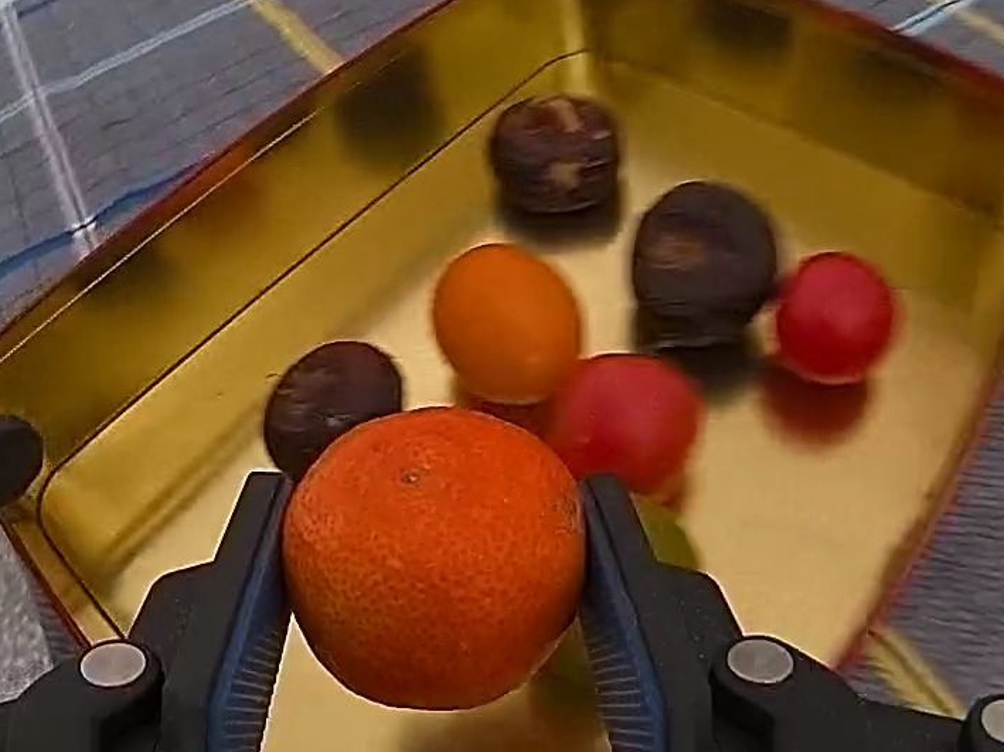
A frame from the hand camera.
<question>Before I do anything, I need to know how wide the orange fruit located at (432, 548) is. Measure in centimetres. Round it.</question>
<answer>4 cm</answer>
